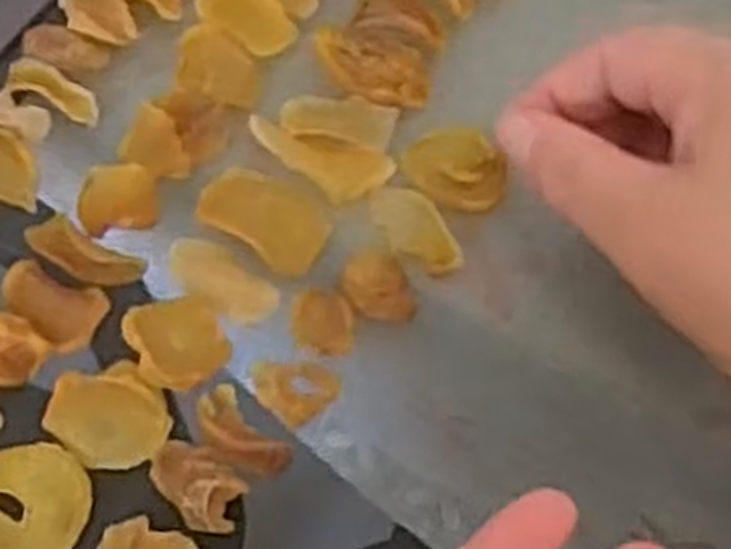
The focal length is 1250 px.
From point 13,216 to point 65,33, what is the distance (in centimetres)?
6.1

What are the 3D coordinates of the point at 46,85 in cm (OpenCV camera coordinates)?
(-9.5, -5.7, 38.0)

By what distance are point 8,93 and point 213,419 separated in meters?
0.12

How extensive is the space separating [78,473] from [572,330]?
0.472 ft

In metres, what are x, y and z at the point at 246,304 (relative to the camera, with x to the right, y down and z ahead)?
(-0.034, 0.009, 0.359)

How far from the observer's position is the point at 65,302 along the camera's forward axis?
1.148ft

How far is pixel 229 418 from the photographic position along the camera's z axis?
1.119 ft

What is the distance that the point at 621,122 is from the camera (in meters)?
0.33

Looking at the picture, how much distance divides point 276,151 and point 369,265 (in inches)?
1.88

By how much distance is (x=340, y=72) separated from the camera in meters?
0.38

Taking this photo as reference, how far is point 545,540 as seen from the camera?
11.04 inches

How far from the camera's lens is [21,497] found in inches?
13.01

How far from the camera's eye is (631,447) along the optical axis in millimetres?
371

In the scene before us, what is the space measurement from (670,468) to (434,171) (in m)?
0.11

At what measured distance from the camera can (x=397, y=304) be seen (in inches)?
14.04

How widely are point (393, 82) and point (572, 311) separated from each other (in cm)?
8.9

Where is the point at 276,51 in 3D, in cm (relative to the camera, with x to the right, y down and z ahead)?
(-2.7, -7.0, 39.1)

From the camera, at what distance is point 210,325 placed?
355mm
